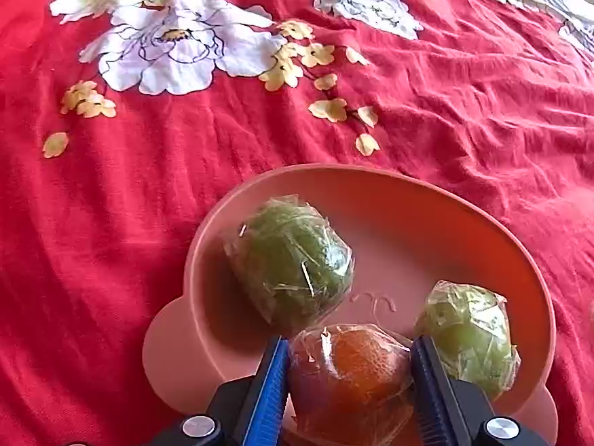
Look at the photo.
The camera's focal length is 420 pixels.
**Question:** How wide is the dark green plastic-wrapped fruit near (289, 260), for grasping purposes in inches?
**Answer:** 1.6

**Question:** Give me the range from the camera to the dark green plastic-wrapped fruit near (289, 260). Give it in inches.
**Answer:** 5.9

